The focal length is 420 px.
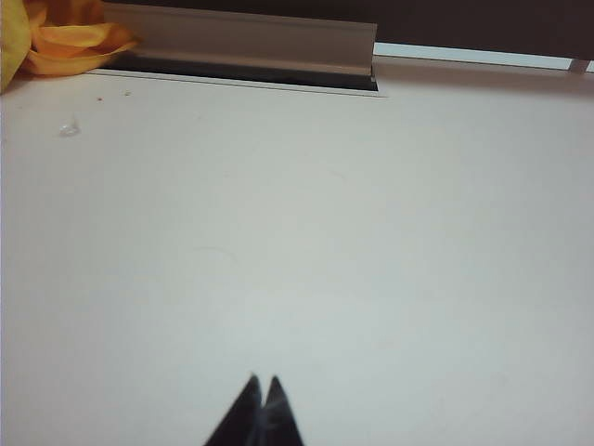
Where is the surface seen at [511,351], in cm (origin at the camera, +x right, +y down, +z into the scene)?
(11.7, 7.2, 24.0)

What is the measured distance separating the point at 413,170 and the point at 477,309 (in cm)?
16.1

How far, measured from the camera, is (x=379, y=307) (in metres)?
0.259

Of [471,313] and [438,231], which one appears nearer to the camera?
[471,313]

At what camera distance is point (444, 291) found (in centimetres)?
27.3

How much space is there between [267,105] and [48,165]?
22.7cm

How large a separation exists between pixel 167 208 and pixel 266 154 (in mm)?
113

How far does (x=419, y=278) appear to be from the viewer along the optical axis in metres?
0.281

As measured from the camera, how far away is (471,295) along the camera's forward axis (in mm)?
271

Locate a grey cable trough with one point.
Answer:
(242, 42)

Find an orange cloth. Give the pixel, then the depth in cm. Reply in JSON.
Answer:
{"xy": [64, 38], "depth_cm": 50.4}

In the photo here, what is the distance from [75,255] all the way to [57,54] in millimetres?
344

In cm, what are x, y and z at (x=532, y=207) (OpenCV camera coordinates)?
(18.9, -1.4, 35.2)

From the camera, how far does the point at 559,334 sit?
0.826 feet

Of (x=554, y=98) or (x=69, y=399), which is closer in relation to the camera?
(x=69, y=399)

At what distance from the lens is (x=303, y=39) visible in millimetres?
574

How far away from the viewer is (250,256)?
28.6 cm

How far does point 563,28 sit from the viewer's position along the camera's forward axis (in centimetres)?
58.4

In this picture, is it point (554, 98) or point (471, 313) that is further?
point (554, 98)
